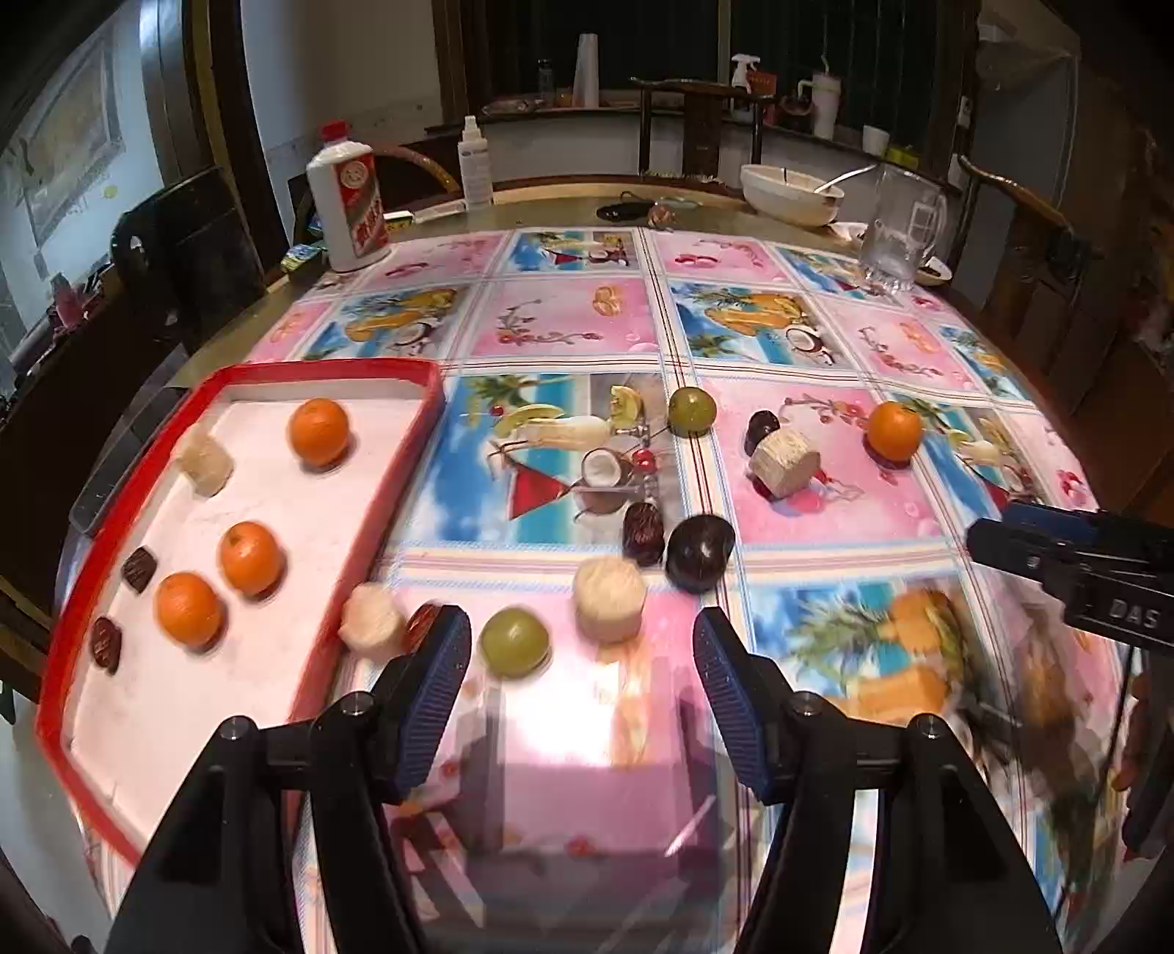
1. Is there more horizontal room between the orange near 250,555 and the left edge of the photo than between it and the right edge?
No.
2. If y coordinates were measured upward from the bottom edge of the photo, which of the white bottle near 344,183 or the pale peeled fruit near 609,584 would have the smaller y?
The pale peeled fruit.
3. Trimming a strip off just one side edge, which side, left or right, would you crop to cut out the pale peeled fruit near 609,584 but keep the white bottle near 344,183?
Right.
4. If both were the same real size, which would look bigger in the photo: the white bottle near 344,183 or the pale peeled fruit near 609,584?
The pale peeled fruit.
5. If I tell someone to run a cable straight from the camera to one object, which needs less cable, the white bottle near 344,183 or the pale peeled fruit near 609,584?
The pale peeled fruit.
